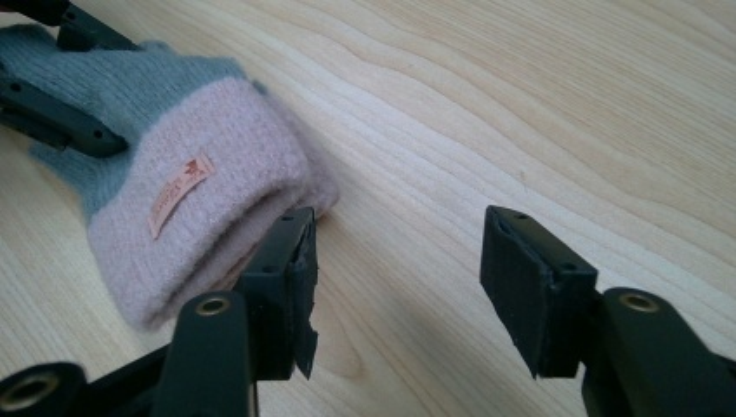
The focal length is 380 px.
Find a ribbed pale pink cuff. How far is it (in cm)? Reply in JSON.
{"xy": [271, 178], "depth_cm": 12.8}
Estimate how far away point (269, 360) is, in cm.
7.0
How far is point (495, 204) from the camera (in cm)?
15.5
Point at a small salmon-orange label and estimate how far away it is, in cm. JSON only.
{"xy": [198, 169], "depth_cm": 13.0}
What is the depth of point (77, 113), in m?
0.146
